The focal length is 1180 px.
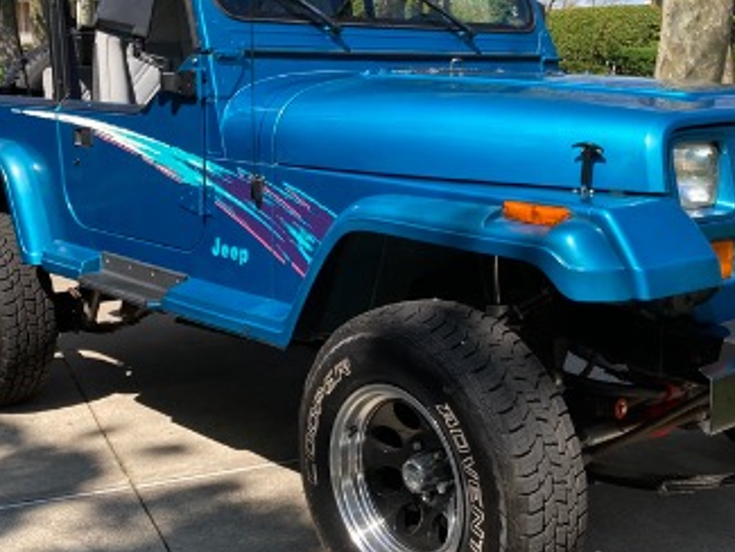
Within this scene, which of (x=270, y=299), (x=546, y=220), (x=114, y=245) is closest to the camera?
(x=546, y=220)

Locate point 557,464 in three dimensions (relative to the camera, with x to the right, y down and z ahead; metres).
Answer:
(0.43, 0.43, 2.70)

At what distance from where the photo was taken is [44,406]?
4.96m

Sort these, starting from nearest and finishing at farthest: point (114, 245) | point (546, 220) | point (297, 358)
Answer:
1. point (546, 220)
2. point (114, 245)
3. point (297, 358)

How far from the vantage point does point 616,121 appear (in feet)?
9.30

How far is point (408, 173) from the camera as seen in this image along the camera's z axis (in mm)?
3148

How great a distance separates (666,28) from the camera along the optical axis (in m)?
8.89

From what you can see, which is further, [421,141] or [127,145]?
[127,145]

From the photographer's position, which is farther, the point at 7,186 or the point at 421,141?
the point at 7,186

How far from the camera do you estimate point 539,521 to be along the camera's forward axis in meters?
2.68

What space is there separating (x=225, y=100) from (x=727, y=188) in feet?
5.13

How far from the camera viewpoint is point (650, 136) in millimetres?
2763

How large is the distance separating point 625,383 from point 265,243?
3.85ft

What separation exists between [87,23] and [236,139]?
1260mm

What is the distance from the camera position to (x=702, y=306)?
298 centimetres

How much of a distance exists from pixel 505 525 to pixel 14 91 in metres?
3.33

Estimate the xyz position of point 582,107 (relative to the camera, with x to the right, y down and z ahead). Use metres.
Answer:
(0.55, -0.43, 2.96)

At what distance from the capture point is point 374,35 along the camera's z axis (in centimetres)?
402

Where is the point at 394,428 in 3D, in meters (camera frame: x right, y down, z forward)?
(0.07, 0.40, 3.09)

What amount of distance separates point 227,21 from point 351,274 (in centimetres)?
92

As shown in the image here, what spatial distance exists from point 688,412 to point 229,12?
189 centimetres

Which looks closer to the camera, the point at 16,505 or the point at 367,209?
the point at 367,209

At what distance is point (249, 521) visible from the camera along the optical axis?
3760mm
